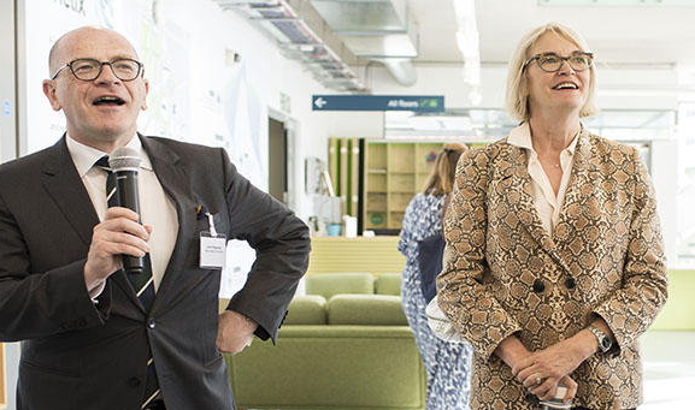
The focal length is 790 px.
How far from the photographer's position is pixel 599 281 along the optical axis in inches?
76.0

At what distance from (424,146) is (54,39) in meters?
12.3

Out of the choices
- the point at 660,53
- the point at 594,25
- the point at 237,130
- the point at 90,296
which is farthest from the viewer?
the point at 660,53

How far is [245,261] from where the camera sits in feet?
28.6

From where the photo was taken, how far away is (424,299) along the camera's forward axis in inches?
183

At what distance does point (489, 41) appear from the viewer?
12579mm

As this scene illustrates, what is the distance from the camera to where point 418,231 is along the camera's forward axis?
4.71m

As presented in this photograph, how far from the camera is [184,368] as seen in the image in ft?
5.30

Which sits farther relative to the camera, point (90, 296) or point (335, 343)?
point (335, 343)

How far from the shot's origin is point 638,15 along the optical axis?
34.8 feet

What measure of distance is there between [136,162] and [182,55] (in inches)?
215

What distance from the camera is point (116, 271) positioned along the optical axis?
1459mm

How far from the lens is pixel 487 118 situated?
1518 centimetres

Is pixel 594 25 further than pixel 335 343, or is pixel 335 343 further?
pixel 594 25

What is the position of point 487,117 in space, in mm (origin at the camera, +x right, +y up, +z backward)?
(2644, 1665, -15136)

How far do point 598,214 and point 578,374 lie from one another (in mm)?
389

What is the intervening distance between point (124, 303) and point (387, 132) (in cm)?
1403

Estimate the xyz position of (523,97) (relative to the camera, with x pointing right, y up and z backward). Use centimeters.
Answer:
(48, 29, -217)

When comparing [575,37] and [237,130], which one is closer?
[575,37]

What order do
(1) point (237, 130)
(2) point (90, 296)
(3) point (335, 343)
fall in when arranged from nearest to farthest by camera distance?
(2) point (90, 296) < (3) point (335, 343) < (1) point (237, 130)

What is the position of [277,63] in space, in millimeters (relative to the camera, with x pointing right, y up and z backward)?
(-950, 1930, -10773)

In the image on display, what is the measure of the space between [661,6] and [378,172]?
705cm

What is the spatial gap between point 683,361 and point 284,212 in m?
7.53
